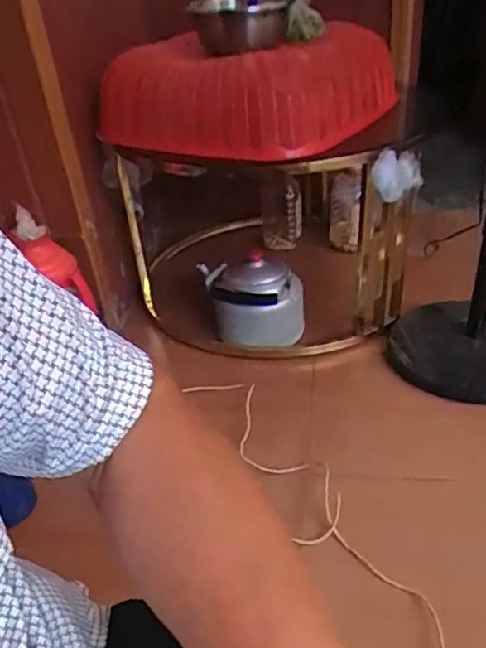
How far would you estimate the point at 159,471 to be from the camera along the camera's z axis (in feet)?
1.02

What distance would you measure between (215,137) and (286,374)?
0.54 meters

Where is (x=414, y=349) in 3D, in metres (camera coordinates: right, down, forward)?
(0.403, 0.060, 1.369)

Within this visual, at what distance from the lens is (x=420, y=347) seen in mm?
1362

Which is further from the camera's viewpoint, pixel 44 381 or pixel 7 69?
pixel 7 69

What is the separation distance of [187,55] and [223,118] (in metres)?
0.20

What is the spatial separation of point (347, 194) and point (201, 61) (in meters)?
0.60

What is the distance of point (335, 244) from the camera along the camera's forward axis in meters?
1.78

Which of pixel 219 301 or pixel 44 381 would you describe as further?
pixel 219 301

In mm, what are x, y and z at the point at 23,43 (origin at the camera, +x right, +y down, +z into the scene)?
(-370, -470, 1021)

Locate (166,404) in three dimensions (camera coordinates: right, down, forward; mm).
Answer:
(-42, 45, 322)

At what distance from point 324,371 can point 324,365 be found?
0.046 ft

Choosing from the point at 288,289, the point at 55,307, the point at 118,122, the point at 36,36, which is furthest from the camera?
the point at 288,289

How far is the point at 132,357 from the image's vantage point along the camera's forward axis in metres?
0.32

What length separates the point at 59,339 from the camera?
0.918ft

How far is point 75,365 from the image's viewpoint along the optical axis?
284mm

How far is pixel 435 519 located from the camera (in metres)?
0.98

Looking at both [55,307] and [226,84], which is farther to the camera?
[226,84]

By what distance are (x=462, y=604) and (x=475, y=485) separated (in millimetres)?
219

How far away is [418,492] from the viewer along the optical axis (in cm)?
100.9

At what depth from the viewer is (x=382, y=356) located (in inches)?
50.47

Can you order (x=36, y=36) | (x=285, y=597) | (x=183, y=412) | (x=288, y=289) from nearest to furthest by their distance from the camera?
1. (x=285, y=597)
2. (x=183, y=412)
3. (x=36, y=36)
4. (x=288, y=289)

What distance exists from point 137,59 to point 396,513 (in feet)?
3.01
